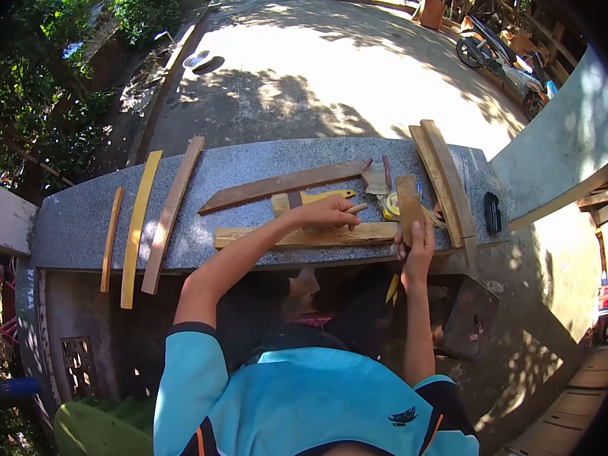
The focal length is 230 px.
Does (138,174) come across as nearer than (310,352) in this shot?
No

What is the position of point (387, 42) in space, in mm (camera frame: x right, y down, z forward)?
(1199, -2533, 2298)

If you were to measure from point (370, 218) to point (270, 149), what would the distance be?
28.7 cm

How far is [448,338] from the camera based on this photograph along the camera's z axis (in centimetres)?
59.6

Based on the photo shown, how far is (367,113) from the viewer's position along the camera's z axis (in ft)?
5.843

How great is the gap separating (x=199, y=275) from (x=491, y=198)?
2.455 ft

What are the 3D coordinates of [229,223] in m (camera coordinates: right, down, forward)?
(-0.162, -0.011, 0.488)

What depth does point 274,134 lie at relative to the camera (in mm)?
1645

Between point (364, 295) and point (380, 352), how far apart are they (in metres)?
0.191

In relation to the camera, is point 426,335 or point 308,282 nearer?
point 426,335

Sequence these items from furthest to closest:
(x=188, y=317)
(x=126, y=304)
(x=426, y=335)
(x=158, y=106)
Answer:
(x=158, y=106) > (x=126, y=304) > (x=426, y=335) > (x=188, y=317)

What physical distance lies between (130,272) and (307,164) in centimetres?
50.8

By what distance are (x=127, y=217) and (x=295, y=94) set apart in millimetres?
1774

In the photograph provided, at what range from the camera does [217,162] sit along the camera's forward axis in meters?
0.534

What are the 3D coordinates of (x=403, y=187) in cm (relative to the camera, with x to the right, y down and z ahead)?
(17.5, -7.1, 38.1)

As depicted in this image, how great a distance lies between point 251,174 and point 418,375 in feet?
1.807

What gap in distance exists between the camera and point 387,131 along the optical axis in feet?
5.673

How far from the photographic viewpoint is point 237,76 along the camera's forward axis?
188.4 centimetres

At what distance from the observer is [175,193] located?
486 millimetres

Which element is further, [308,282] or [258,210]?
[308,282]

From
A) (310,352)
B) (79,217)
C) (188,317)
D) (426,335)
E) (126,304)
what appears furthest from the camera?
(79,217)

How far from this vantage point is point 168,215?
468 mm

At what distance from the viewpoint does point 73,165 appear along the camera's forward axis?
1709mm
